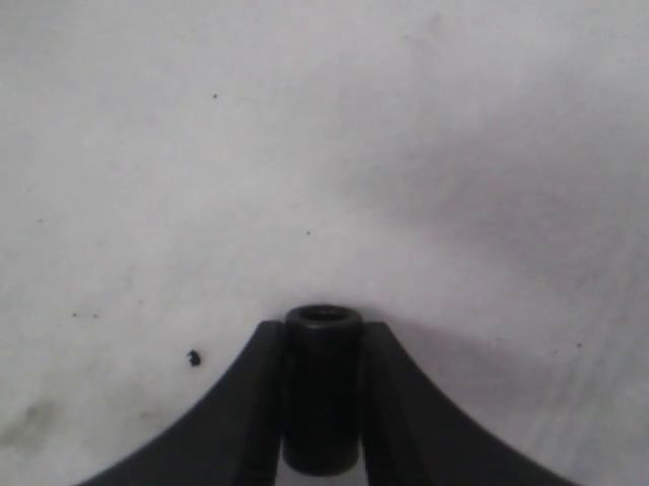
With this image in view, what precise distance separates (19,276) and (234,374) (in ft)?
0.247

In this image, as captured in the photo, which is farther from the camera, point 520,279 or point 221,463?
point 520,279

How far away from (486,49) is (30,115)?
0.117m

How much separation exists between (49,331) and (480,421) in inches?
4.59

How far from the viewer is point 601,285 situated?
134mm

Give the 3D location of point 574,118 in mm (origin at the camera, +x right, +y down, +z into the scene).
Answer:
(65, -26, 130)

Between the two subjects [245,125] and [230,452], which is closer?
[230,452]

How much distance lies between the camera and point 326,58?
0.128 metres

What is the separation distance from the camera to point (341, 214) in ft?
0.428

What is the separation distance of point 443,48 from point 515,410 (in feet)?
0.322

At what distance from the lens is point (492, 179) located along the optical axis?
0.131 meters

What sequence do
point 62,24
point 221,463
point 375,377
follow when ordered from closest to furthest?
point 221,463
point 375,377
point 62,24

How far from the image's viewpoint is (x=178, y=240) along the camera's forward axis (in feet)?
0.426

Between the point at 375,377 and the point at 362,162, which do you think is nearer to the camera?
the point at 375,377

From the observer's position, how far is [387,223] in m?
0.131

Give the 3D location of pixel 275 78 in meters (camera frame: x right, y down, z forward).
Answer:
(-0.013, -0.036, 0.128)

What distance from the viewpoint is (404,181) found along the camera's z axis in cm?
13.0

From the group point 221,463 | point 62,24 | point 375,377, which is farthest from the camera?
point 62,24

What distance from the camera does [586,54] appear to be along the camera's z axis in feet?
0.424

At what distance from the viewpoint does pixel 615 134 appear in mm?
131

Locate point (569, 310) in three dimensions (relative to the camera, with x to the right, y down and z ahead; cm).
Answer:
(6.5, 2.4, 13.4)

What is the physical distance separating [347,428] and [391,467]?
0.096 ft

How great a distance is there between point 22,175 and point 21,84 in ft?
0.075
